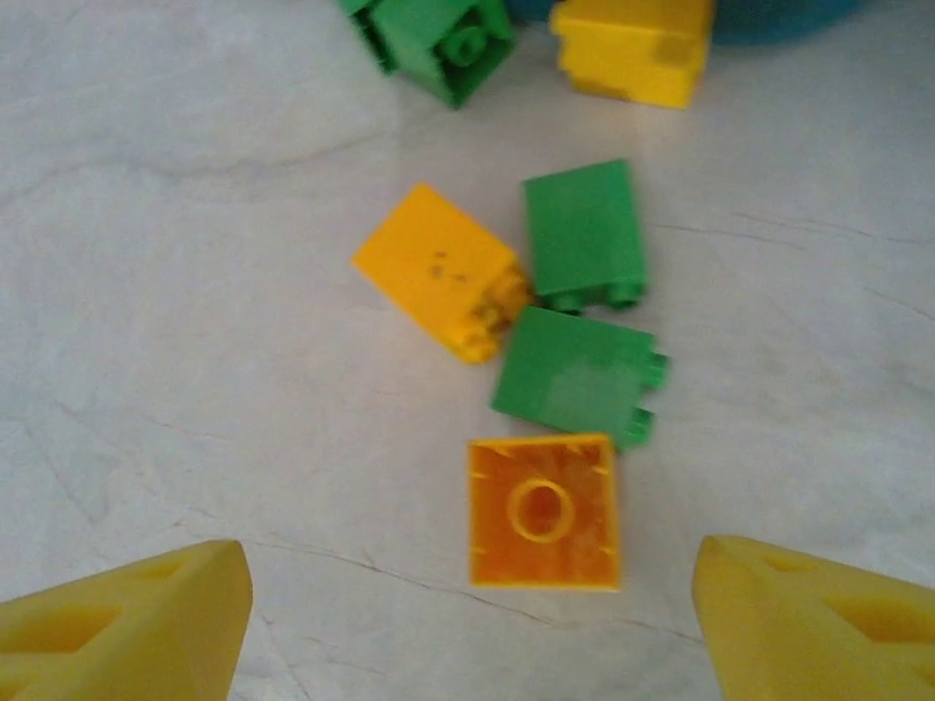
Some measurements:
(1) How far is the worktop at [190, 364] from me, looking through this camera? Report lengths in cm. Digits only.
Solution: 21.3
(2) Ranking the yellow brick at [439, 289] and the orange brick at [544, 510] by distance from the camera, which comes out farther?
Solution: yellow brick
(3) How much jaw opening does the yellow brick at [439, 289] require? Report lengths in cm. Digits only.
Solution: 3.2
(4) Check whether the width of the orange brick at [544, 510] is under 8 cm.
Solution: yes
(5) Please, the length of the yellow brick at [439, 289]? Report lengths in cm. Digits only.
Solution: 4.7
